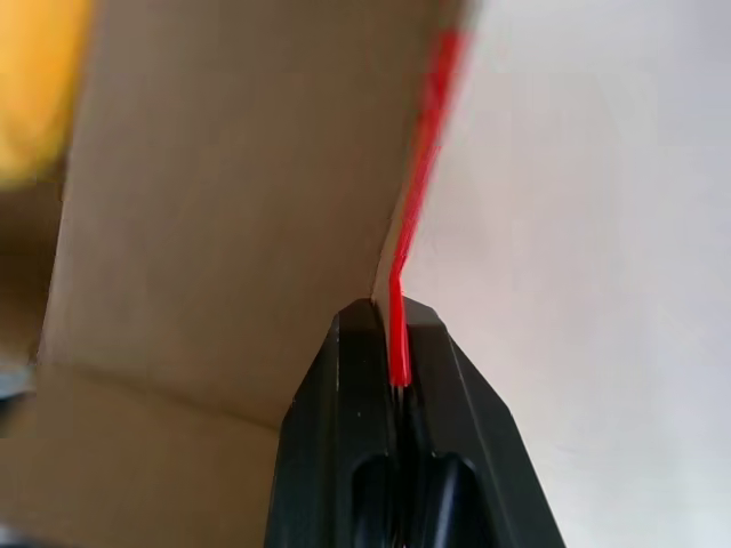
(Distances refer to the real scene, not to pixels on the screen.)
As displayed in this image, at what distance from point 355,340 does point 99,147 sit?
0.360ft

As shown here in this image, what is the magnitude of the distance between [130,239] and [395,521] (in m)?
0.116

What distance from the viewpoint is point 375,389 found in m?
0.062

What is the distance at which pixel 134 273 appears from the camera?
14.0cm

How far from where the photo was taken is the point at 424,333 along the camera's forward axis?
0.238 ft

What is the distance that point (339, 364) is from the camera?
0.218ft

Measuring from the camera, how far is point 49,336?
151mm

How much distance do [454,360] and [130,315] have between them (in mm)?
114

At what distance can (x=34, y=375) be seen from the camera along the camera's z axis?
0.504ft

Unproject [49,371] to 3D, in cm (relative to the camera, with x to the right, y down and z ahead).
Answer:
(-10.5, 3.4, 15.3)

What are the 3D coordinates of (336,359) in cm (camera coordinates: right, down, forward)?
(-0.3, 1.3, 6.8)

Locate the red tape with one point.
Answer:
(426, 136)

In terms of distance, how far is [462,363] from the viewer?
6.8 cm

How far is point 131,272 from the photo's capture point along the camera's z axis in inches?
5.52
